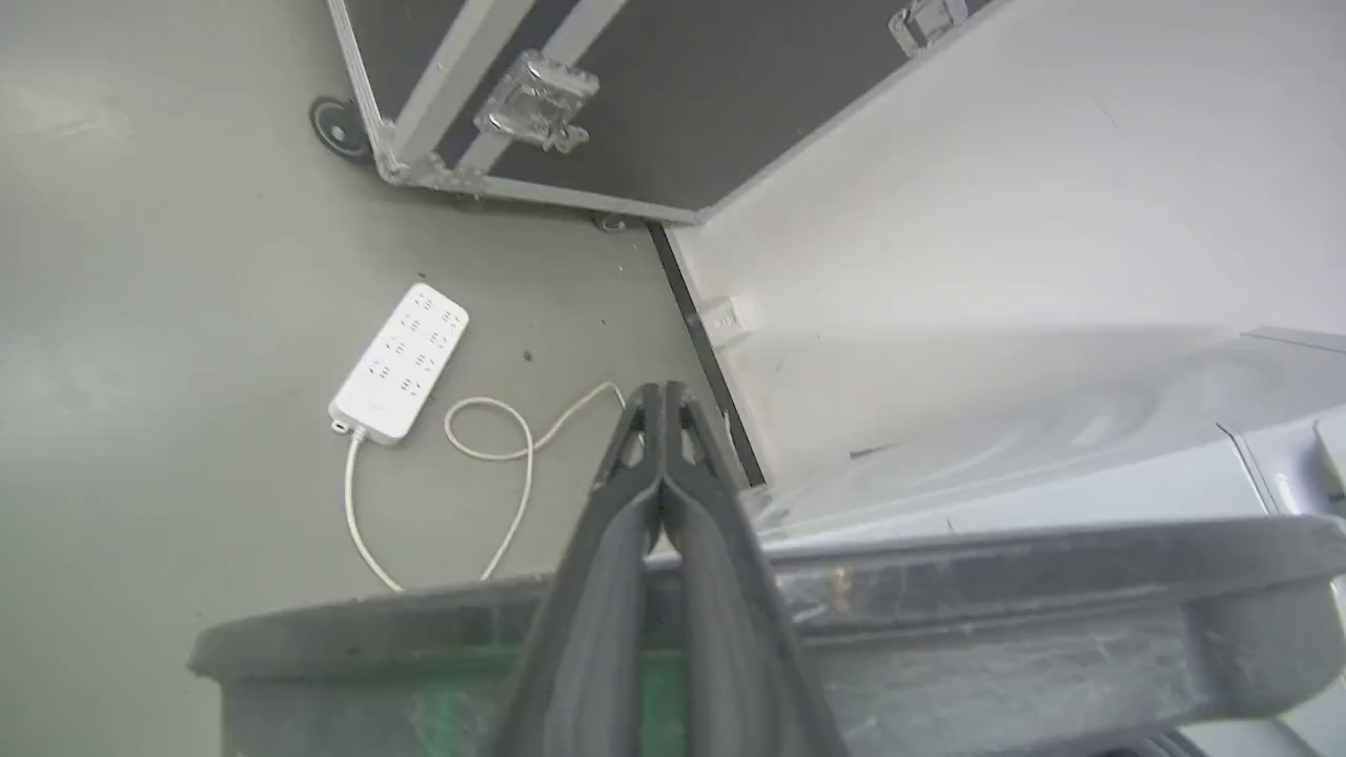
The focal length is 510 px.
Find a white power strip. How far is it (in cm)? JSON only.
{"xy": [381, 397], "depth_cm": 68.3}
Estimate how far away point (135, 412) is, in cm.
51.8
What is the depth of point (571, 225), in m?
1.183
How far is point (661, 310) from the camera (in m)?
1.259
